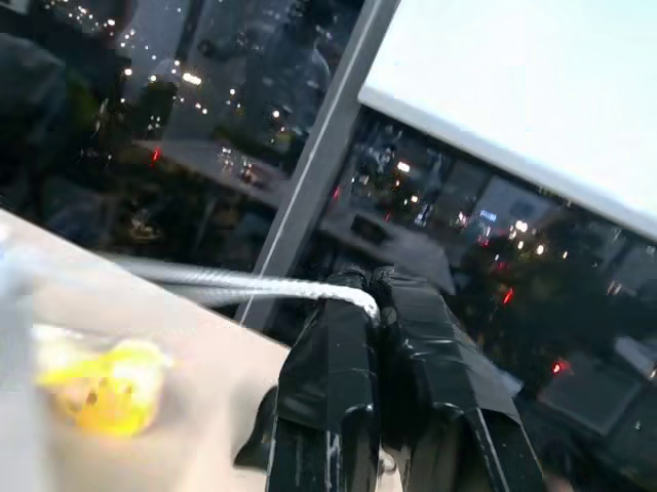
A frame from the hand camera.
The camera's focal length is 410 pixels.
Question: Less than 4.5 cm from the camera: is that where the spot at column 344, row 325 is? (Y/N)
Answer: N.

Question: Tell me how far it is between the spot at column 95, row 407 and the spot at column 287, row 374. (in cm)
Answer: 37.8

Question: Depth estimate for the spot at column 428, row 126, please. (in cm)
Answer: 70.9

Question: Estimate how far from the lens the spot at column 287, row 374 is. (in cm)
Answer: 6.2

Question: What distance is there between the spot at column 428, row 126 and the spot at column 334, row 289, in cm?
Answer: 69.4

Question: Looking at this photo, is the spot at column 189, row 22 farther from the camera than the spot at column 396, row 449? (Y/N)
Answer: Y.

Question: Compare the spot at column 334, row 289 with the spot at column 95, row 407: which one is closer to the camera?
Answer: spot at column 334, row 289

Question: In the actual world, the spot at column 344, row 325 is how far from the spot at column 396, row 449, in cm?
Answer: 2.1

